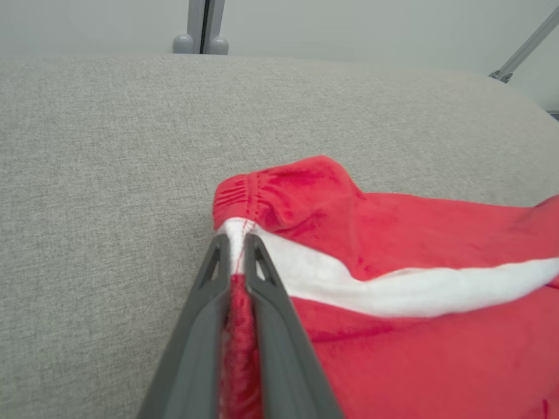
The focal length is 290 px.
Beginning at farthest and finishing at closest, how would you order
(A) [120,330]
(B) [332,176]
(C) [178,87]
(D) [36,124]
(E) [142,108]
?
(C) [178,87] > (E) [142,108] > (D) [36,124] > (B) [332,176] > (A) [120,330]

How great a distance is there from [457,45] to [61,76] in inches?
39.54

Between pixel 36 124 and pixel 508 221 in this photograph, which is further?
pixel 508 221

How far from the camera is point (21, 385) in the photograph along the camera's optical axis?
3.54 inches

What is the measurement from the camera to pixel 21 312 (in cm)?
10.2

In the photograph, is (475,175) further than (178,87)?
Yes

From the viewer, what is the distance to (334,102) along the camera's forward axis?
0.282 m

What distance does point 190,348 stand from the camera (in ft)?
0.196

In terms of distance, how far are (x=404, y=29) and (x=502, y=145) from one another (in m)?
0.546

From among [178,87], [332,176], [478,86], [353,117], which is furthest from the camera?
[478,86]

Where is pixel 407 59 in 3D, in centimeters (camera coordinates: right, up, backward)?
(34.5, 40.7, -82.4)

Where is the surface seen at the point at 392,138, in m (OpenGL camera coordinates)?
(0.100, 0.063, -0.272)

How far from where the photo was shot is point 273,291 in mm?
78

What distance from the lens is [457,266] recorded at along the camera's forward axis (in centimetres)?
16.3

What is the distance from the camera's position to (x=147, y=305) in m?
0.121

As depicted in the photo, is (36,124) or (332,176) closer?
(332,176)

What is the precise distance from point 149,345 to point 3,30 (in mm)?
594

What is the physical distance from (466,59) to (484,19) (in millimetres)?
120

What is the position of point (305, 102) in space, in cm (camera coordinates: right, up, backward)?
(2.3, 9.6, -26.6)

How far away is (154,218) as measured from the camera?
14.7 centimetres

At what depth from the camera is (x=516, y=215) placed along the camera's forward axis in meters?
0.229

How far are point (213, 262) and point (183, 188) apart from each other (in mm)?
89

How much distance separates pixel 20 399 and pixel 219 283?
92 mm
